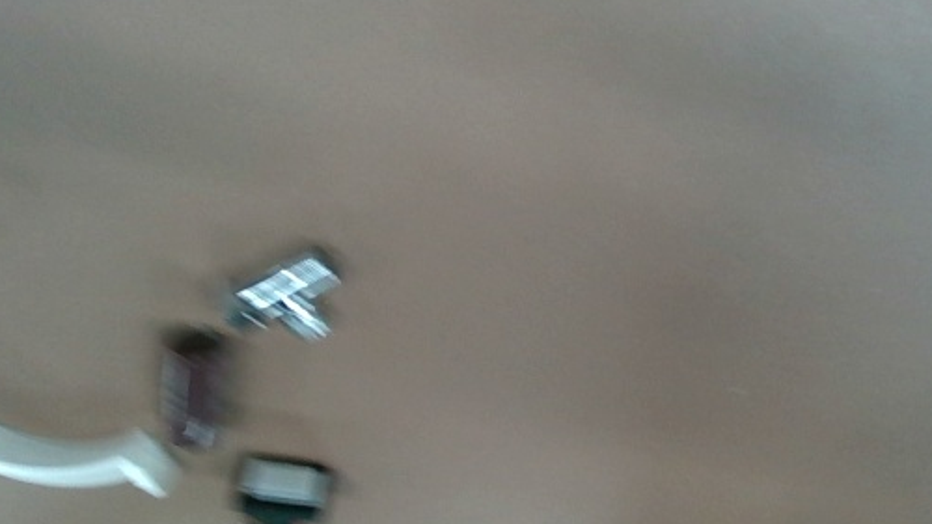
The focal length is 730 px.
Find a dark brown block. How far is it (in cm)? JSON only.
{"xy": [192, 385], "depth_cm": 36.9}
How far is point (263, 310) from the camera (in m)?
0.36
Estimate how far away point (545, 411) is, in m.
0.43
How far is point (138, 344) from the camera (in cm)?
38.1
